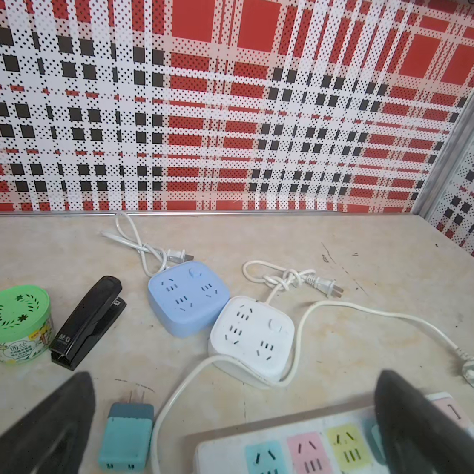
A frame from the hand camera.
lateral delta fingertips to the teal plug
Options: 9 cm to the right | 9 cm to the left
9 cm to the left

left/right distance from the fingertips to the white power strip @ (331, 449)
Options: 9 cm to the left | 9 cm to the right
9 cm to the right

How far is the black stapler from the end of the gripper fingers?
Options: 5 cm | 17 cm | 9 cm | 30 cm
30 cm

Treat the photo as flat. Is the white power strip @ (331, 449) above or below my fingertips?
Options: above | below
below

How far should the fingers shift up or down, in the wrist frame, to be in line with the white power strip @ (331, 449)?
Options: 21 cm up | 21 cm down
21 cm down

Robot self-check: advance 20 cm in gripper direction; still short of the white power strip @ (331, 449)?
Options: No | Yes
No

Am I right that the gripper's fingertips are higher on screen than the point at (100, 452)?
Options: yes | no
yes

